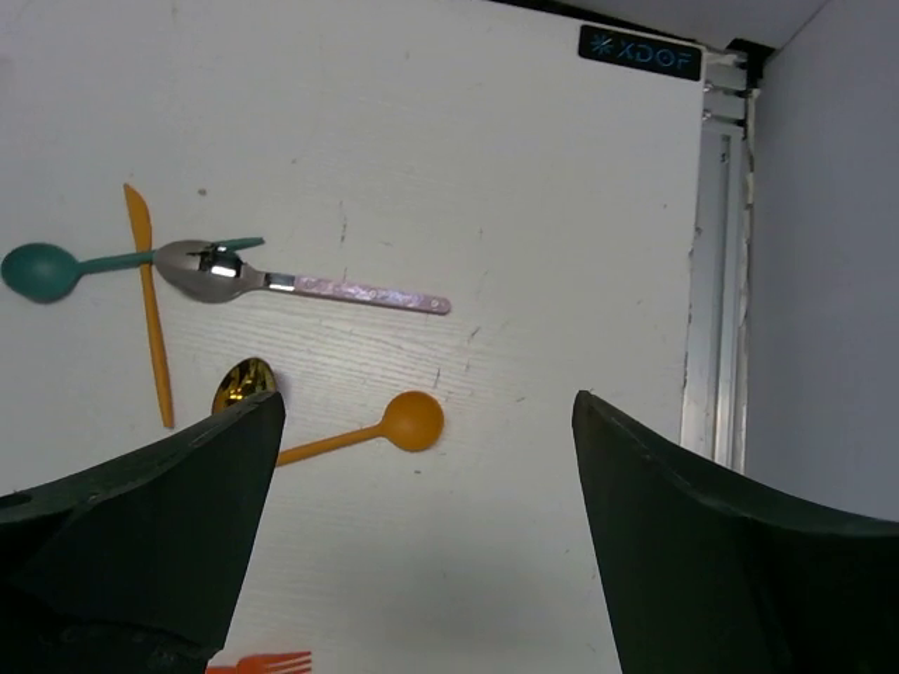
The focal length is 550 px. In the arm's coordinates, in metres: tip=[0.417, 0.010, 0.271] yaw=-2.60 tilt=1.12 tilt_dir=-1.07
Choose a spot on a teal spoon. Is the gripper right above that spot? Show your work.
Teal spoon: at (42, 273)
Spot straight below the gripper: (415, 447)
Offset right in the image ≈ -0.269 m
Offset up in the image ≈ 0.117 m
Image right, in the arm's axes = (cos(yaw), sin(yaw)) = (cos(-2.60), sin(-2.60)) = (-0.857, -0.516)
Image up, in the arm's axes = (-sin(yaw), cos(yaw)) = (0.516, -0.857)
Move = offset right × image right + offset up × image up = -0.269 × (-0.857, -0.516) + 0.117 × (0.516, -0.857) = (0.291, 0.039) m
Target = tip + move = (0.417, 0.010) + (0.291, 0.039) = (0.708, 0.049) m
Length of the move = √(0.291² + 0.039²) = 0.294 m
Lined up (within 0.02 m)? 0.294 ≥ 0.02, so no
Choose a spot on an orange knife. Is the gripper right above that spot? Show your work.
Orange knife: at (138, 214)
Spot straight below the gripper: (415, 447)
Offset right in the image ≈ -0.213 m
Offset up in the image ≈ 0.170 m
Image right, in the arm's axes = (cos(yaw), sin(yaw)) = (cos(-2.60), sin(-2.60)) = (-0.857, -0.516)
Image up, in the arm's axes = (-sin(yaw), cos(yaw)) = (0.516, -0.857)
Move = offset right × image right + offset up × image up = -0.213 × (-0.857, -0.516) + 0.170 × (0.516, -0.857) = (0.270, -0.036) m
Target = tip + move = (0.417, 0.010) + (0.270, -0.036) = (0.687, -0.026) m
Length of the move = √(0.270² + (-0.036)²) = 0.272 m
Lined up (within 0.02 m)? 0.272 ≥ 0.02, so no
